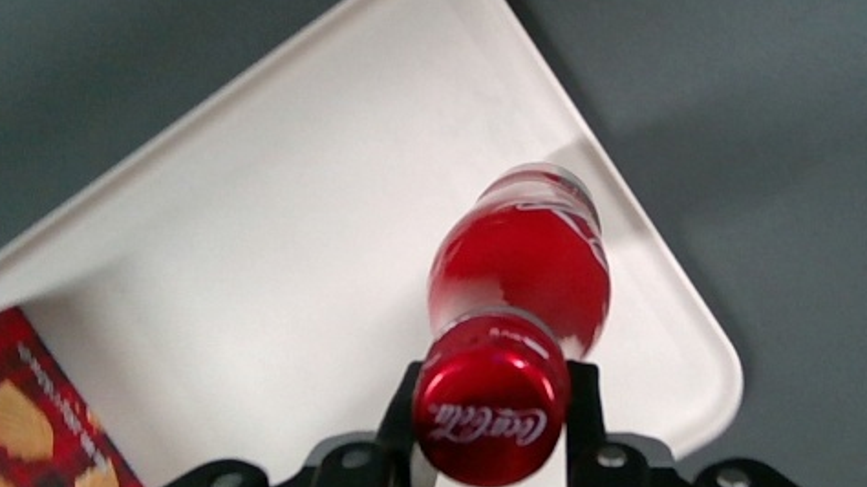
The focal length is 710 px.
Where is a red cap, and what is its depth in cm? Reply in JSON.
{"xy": [494, 379], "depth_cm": 12.1}
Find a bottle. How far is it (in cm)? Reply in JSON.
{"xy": [518, 282], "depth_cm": 17.1}
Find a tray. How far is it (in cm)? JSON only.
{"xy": [225, 292], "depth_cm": 33.3}
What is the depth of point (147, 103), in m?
0.329
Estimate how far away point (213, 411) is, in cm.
33.8
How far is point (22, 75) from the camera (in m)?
0.331
